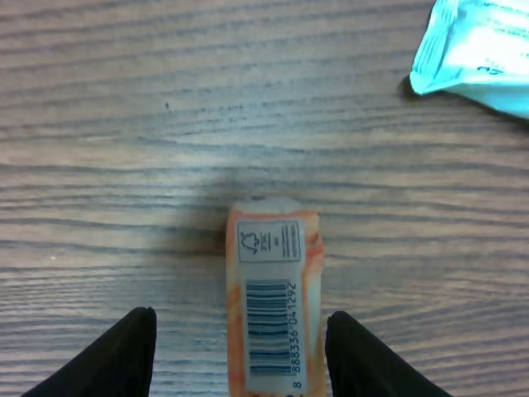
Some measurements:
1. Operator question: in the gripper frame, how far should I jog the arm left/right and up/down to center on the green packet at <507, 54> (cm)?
Right by 9.7 cm / up by 6.5 cm
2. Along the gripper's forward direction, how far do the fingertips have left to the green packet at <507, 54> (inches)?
About 2.7 in
